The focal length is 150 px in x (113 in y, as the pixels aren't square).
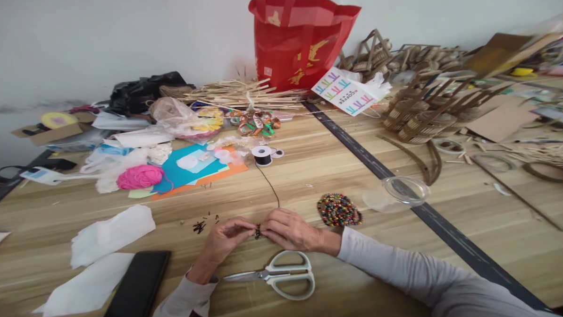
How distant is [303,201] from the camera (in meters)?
0.387

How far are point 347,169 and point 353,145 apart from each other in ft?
0.481

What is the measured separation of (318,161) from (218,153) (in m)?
0.332

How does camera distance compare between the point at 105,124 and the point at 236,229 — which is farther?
the point at 105,124

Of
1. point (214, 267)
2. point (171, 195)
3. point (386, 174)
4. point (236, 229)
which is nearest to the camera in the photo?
point (214, 267)

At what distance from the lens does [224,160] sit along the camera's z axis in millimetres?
478

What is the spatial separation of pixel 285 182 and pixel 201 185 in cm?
25.4

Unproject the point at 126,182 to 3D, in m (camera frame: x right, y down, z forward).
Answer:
(-0.446, 0.090, 0.380)

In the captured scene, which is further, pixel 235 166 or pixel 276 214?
pixel 235 166

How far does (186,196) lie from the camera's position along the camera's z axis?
1.296 ft

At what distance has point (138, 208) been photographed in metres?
0.362

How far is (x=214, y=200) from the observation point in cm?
38.7

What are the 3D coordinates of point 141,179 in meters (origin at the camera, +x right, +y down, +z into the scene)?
(-0.402, 0.079, 0.385)

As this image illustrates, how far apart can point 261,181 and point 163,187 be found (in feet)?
0.995

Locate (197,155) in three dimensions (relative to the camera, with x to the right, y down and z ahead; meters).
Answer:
(-0.302, -0.013, 0.502)

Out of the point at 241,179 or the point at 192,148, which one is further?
the point at 192,148

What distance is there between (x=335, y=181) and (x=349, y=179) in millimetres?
43

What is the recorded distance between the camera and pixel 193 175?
0.448 m

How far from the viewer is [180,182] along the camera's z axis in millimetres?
429

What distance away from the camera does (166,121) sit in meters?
0.501

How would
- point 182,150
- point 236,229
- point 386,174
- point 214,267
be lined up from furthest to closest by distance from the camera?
1. point 182,150
2. point 386,174
3. point 236,229
4. point 214,267

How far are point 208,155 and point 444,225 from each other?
0.683m

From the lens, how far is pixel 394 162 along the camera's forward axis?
0.489 metres
